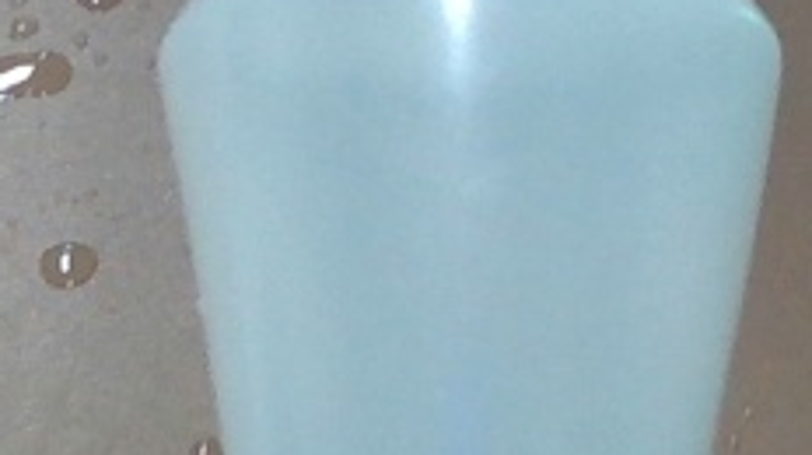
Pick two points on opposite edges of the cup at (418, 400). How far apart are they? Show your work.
True size ≈ 5.0 cm
Edge pixels: (218, 400), (719, 400)
Size in pixels = 719 − 218 = 501 px
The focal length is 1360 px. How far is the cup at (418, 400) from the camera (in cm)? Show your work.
Depth = focal length × true size ÷ size in pixels = 1360 × 5.0 ÷ 501 = 13.6 cm
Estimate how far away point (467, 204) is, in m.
0.13
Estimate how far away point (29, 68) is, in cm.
34.2
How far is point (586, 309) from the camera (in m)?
0.13
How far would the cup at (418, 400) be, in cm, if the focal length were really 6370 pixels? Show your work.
Depth = focal length × true size ÷ size in pixels = 6370 × 5.0 ÷ 501 = 63.6 cm
